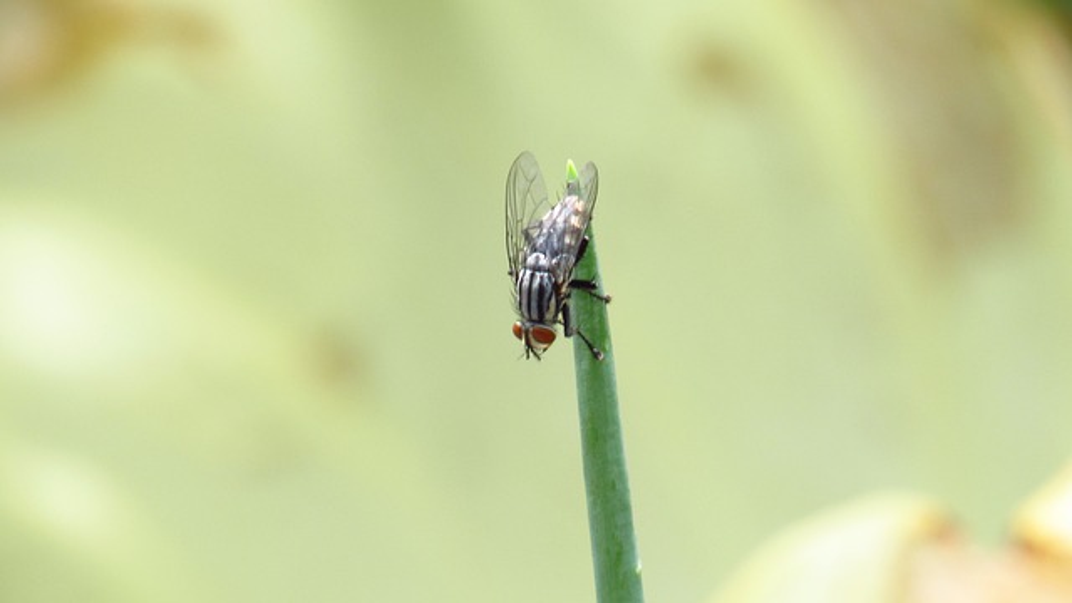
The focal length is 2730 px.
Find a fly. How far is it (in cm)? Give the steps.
Pixel: (546, 252)
Edge pixels: (535, 158), (538, 359)
Span in the image = sqrt((538 - 535)**2 + (359 - 158)**2) = 201 px
True span ~ 1.1 cm
Distance from the camera = focal length * true span / span in the image = 2730 * 1.1 / 201 = 14.9 cm
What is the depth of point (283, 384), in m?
0.184
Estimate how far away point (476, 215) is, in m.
0.195
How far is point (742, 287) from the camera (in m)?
0.198
